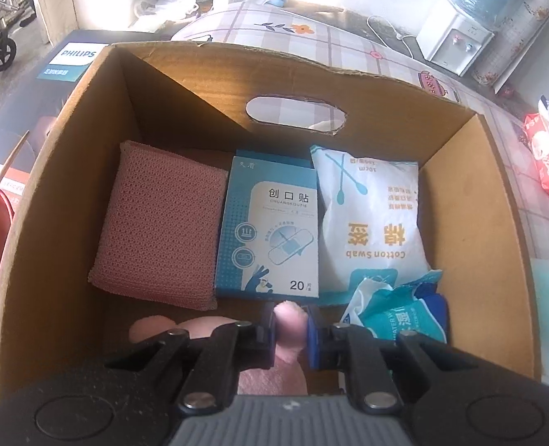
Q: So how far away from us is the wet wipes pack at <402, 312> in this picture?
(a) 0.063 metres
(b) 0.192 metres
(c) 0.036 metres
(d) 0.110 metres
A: b
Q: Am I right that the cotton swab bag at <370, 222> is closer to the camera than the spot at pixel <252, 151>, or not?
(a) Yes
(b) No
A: a
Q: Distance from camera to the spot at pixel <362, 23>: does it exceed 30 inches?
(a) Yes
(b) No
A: a
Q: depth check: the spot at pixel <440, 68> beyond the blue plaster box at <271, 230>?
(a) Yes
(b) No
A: a
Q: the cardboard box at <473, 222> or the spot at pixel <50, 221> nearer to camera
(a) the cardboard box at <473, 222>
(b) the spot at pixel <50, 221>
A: b
